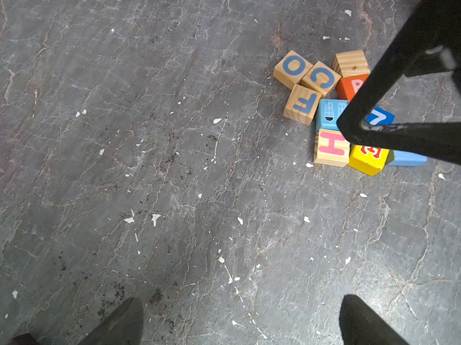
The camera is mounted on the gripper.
- What is the depth gap between the gripper fingertips and the cube located at (319, 79), along the approach direction only? In millimeters, please. Reply in plain English.
- Still 205 mm.
- how much do we shift the wrist sideways to center the fingers on the orange block located at (348, 86)
In millimeters, please. Reply in plain English.
- Close to 109 mm to the right.
- By how much, and which way, is the cube located at (319, 79) off to the side of the gripper? In millimeters, please. Reply in plain English.
- I'd say 81 mm to the right.
- Looking down the gripper's axis, how far ahead of the tips is the orange block located at (348, 86)? In millimeters, please. Reply in plain English.
- That'd be 197 mm.
